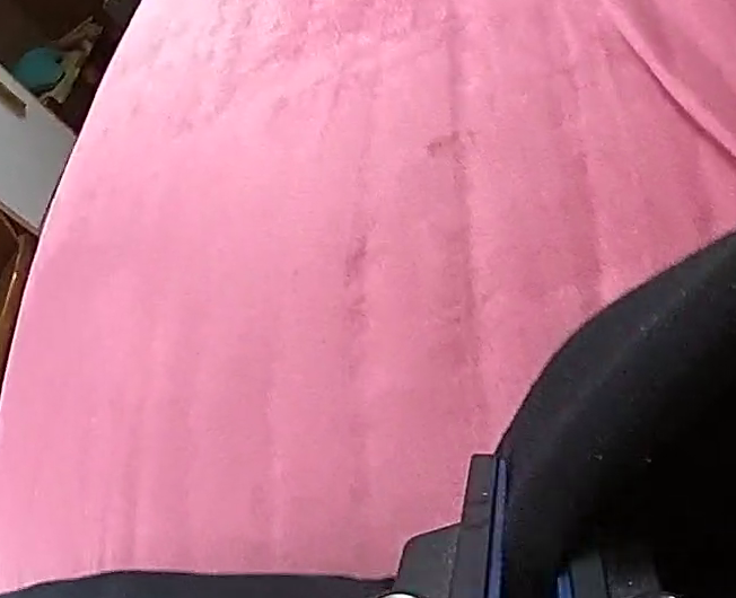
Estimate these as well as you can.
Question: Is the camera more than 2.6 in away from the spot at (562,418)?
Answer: yes

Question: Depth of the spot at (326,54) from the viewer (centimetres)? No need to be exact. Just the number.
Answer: 42

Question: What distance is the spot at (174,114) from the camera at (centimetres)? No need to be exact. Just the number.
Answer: 49

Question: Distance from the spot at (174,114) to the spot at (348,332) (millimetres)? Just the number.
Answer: 280

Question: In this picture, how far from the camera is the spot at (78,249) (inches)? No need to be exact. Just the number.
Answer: 19

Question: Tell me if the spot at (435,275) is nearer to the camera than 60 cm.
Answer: yes

